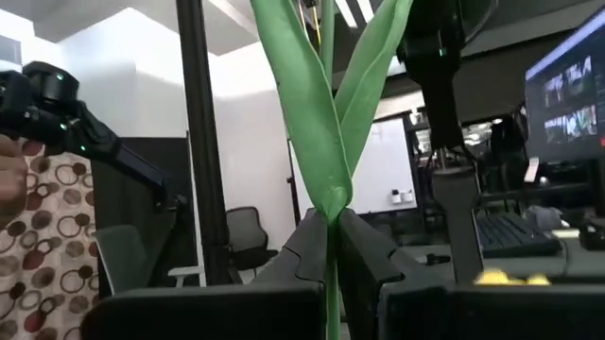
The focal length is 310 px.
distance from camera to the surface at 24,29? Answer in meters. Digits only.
2.985
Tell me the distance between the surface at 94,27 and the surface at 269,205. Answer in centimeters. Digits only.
248.2
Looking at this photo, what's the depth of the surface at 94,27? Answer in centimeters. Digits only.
294.8
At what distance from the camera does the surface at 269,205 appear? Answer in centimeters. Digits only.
347.4
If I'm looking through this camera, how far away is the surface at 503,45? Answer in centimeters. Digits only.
276.5
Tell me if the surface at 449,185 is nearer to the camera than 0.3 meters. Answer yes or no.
no
